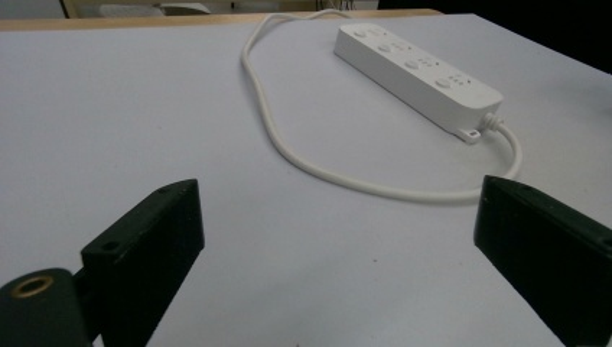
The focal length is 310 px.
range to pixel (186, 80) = 31 centimetres
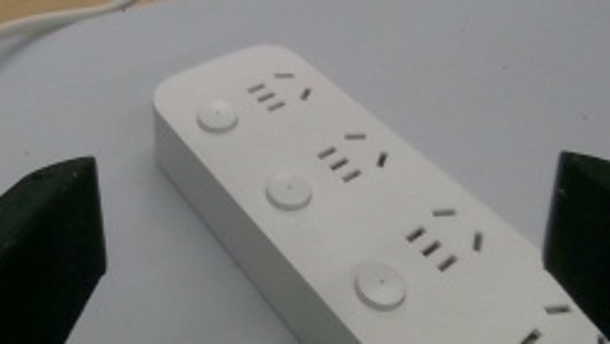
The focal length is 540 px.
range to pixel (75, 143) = 22 centimetres
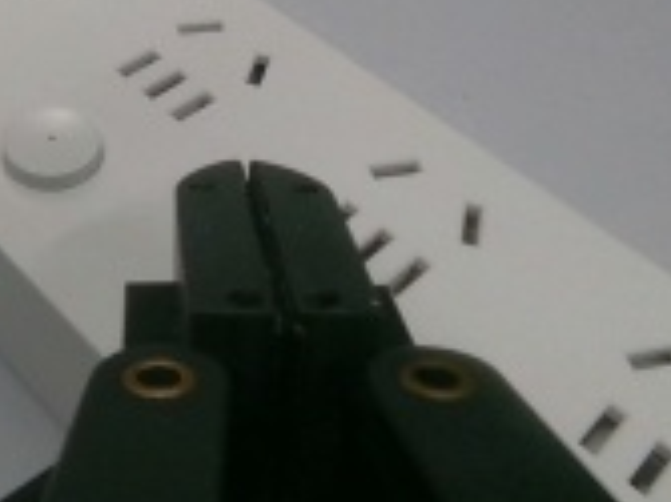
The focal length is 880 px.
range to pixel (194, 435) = 6 centimetres
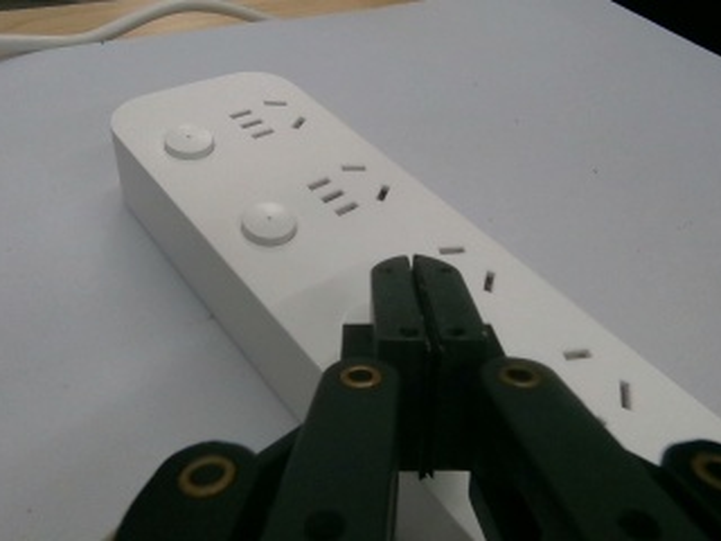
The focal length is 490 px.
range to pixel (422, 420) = 8 centimetres
